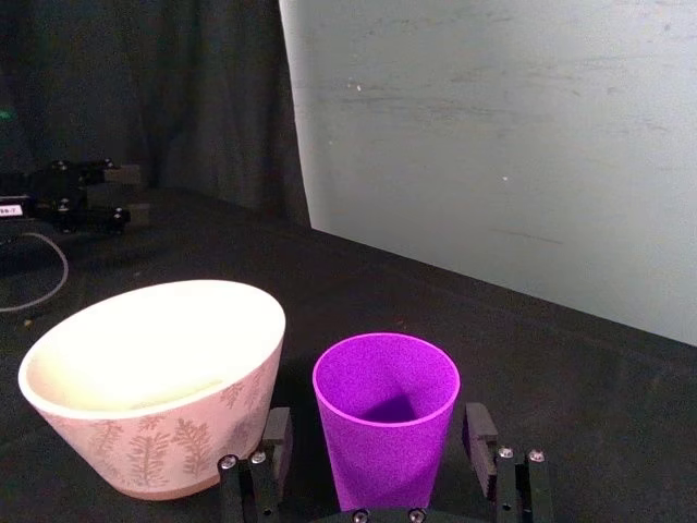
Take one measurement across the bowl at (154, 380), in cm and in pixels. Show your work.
True size ~ 12.7 cm
Edge pixels: (81, 456), (258, 290)
Size in pixels = sqrt((258 - 81)**2 + (456 - 290)**2) = 243 px
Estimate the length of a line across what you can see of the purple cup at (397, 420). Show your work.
True size ~ 5.3 cm
Edge pixels: (322, 423), (450, 418)
Size in pixels = sqrt((450 - 322)**2 + (423 - 418)**2) = 128 px
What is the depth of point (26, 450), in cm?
25.9
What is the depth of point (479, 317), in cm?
38.7
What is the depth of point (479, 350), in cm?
34.5
